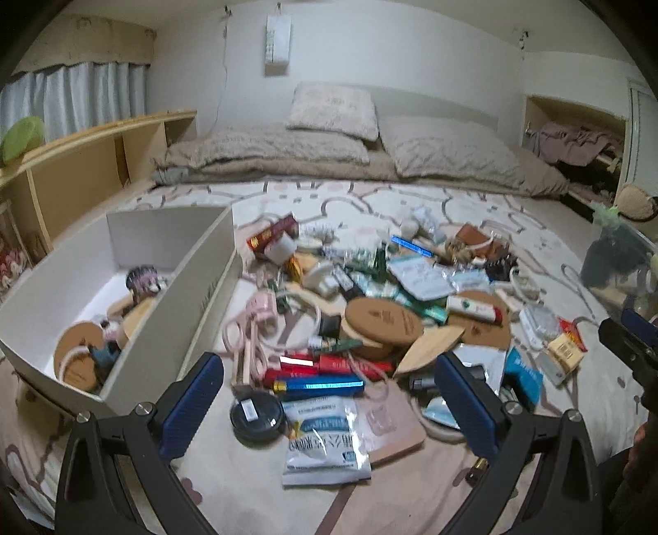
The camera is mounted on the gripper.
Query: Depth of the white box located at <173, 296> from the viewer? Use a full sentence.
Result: The white box located at <173, 296> appears at a camera distance of 180 mm.
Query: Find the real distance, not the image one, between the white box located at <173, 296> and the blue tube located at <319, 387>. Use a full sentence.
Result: The distance from the white box located at <173, 296> to the blue tube located at <319, 387> is 149 mm.
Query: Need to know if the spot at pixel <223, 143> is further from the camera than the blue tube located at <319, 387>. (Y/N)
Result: Y
